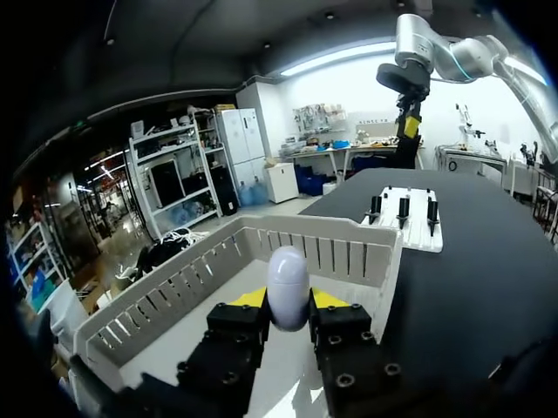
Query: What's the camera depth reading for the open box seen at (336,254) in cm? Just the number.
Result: 22
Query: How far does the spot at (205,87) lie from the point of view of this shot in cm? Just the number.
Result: 280
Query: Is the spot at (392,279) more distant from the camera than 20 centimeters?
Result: No.
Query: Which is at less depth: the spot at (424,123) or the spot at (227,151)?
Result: spot at (424,123)
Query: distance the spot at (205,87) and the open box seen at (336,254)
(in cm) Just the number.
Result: 424
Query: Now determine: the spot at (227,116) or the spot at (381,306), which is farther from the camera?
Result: spot at (227,116)
